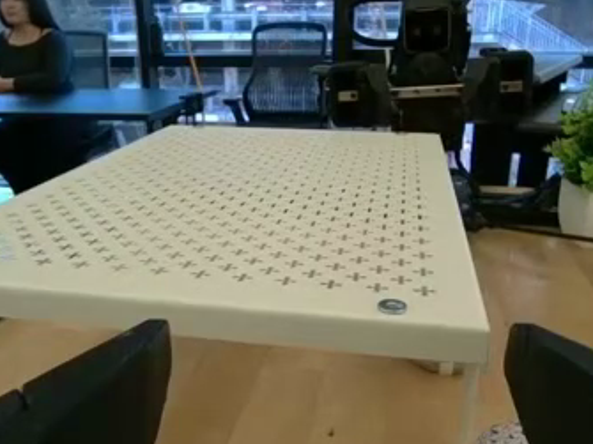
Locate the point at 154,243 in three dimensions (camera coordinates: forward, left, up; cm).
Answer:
(25.6, 6.4, -1.0)

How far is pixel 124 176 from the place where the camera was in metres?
0.363

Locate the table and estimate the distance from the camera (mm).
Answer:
(75,105), 2249 mm

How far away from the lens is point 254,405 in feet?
1.280

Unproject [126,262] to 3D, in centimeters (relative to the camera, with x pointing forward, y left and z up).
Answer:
(23.6, 7.1, -1.7)

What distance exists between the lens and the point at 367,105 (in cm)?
56.8

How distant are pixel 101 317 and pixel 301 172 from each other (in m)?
0.190

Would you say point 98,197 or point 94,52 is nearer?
point 98,197

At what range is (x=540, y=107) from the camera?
1160 mm

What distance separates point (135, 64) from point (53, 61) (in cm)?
85.6

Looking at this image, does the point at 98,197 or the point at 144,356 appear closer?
the point at 144,356

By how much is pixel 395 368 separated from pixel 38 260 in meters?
0.287

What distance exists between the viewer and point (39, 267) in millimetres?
228

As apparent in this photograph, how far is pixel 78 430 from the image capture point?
0.226 ft

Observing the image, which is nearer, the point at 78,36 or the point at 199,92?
the point at 199,92

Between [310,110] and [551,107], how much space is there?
2.150 m

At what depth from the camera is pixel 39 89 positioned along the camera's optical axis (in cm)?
270.4

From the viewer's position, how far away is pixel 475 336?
0.183 m
